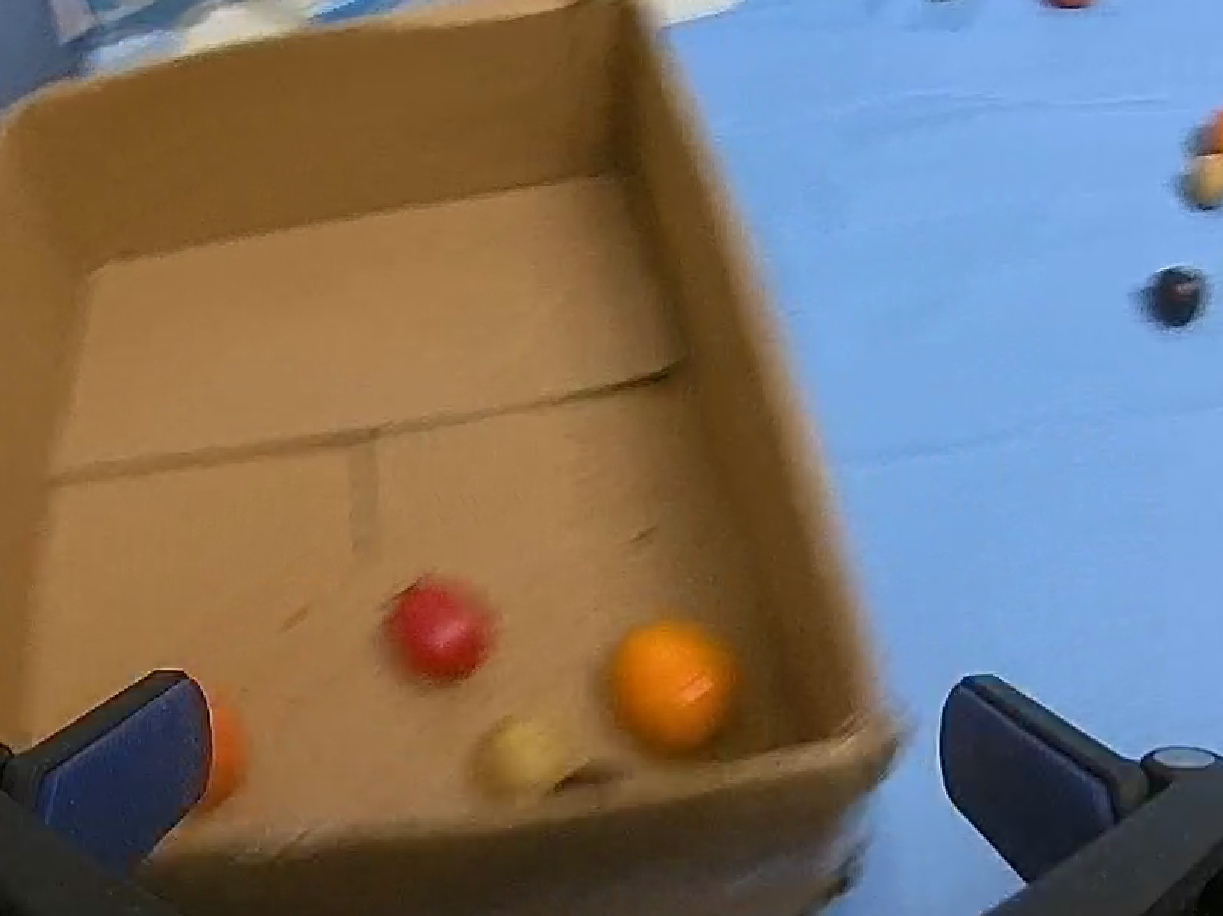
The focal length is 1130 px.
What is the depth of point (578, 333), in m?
0.46
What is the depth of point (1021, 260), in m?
0.49
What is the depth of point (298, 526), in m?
0.41
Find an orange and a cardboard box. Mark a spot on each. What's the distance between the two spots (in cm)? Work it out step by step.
Orange: pixel (674, 673), depth ~ 32.2 cm
Cardboard box: pixel (280, 333), depth ~ 47.3 cm
Offset in the image plane ~ 19.2 cm
Depth offset = 47.3 - 32.2 = 15.1 cm
Straight-line distance = sqrt(offset in the image plane**2 + depth offset**2) = sqrt(19.2**2 + 15.1**2) = 24.4 cm
